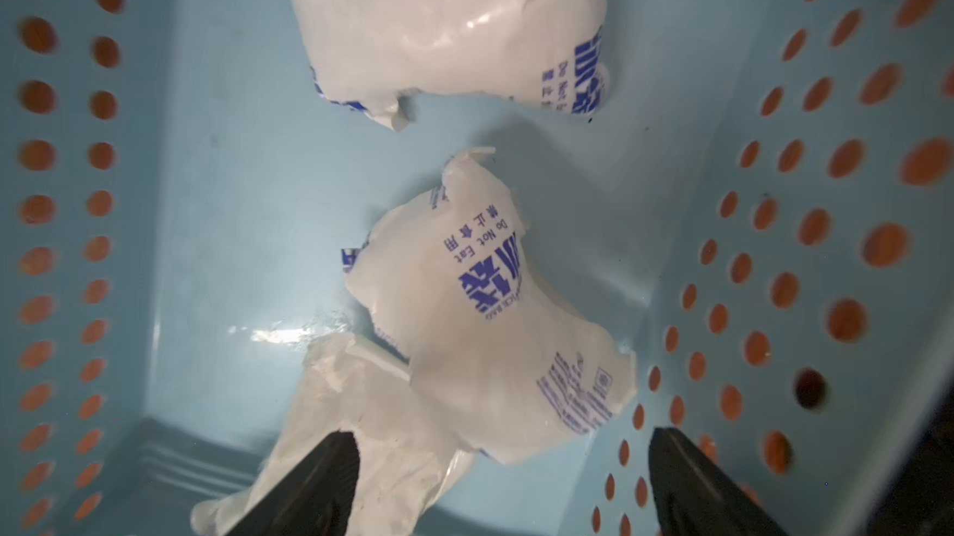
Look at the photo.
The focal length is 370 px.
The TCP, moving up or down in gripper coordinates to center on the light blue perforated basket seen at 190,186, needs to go 4.5 centimeters up.
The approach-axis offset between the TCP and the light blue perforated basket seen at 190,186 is 6.8 centimeters.
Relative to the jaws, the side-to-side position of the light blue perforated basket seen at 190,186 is 11.8 centimeters left.
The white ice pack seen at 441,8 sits 10.4 centimeters from the gripper's fingertips.
